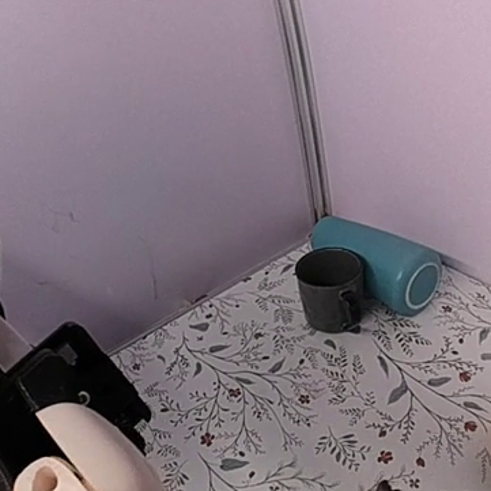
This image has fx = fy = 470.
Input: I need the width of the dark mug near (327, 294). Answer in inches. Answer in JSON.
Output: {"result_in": 3.3}
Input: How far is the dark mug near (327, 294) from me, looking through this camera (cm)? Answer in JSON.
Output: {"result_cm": 57.9}
